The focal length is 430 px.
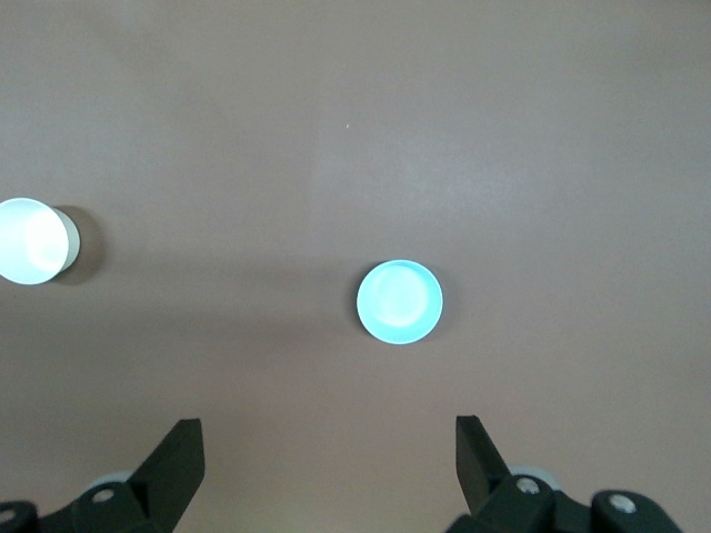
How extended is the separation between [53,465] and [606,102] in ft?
3.299

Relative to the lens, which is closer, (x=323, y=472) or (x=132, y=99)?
(x=132, y=99)

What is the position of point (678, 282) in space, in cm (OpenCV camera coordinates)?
(47.5, 2.1, 63.2)

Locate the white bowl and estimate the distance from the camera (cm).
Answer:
(34, 241), 61.4 cm

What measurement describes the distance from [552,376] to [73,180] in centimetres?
77.5

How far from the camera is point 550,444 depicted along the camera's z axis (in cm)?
66.4

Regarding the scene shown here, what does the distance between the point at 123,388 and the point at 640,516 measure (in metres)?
0.726

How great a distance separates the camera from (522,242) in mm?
629

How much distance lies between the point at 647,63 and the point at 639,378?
1.503 ft

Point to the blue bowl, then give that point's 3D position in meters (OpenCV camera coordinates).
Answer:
[399,301], at (0.060, 0.049, 0.632)

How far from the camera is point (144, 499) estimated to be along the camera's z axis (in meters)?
0.112

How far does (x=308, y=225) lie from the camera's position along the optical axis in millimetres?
631

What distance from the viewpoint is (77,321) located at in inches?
25.71

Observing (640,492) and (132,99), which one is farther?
(640,492)

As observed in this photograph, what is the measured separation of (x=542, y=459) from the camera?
26.25 inches

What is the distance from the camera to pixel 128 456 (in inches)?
26.68

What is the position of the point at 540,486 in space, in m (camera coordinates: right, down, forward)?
(0.044, 0.053, 0.102)

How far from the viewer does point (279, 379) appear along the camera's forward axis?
2.159 feet
